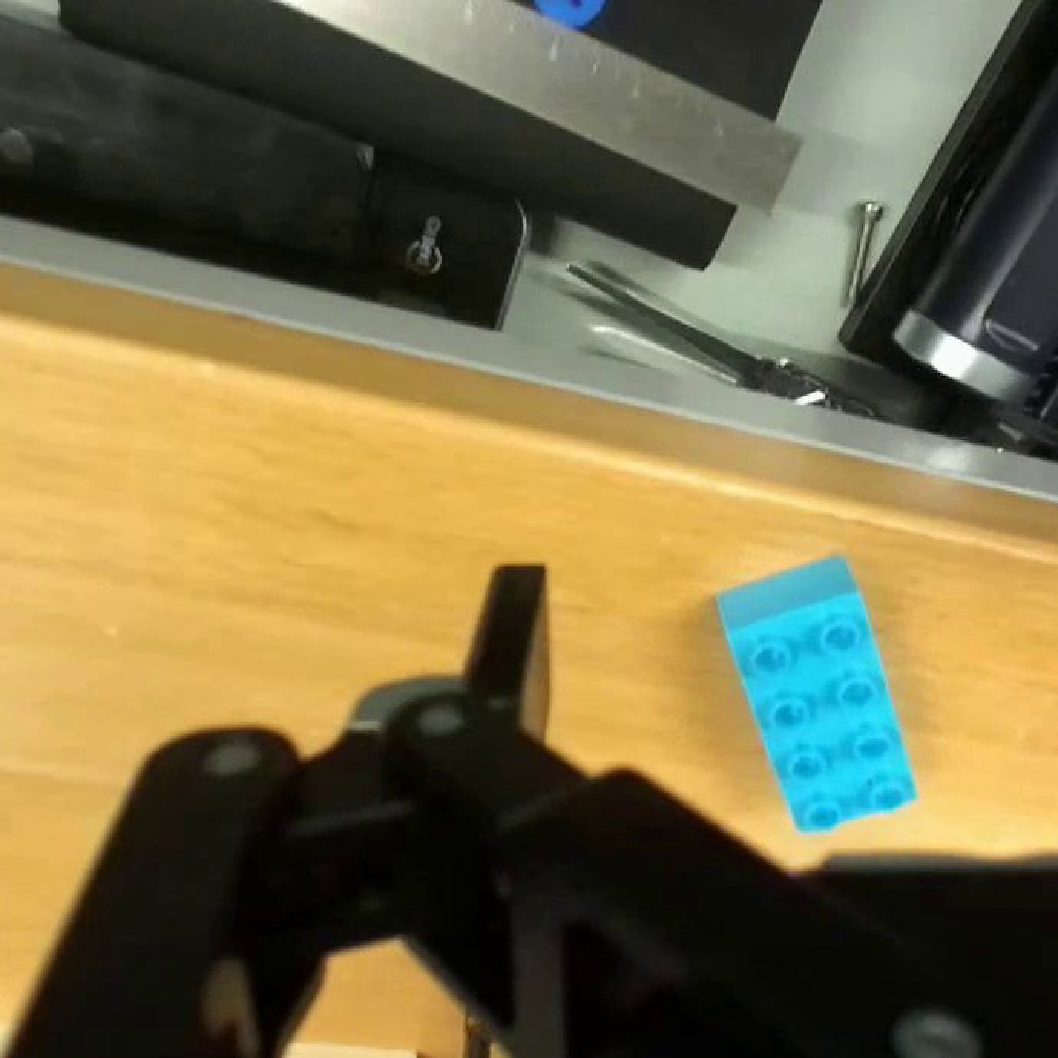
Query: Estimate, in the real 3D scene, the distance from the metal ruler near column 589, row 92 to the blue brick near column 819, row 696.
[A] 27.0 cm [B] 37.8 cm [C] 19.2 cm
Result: C
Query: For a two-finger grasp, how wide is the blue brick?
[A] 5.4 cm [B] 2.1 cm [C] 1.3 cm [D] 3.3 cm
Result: D
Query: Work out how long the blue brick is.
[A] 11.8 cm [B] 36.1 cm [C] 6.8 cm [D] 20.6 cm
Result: C
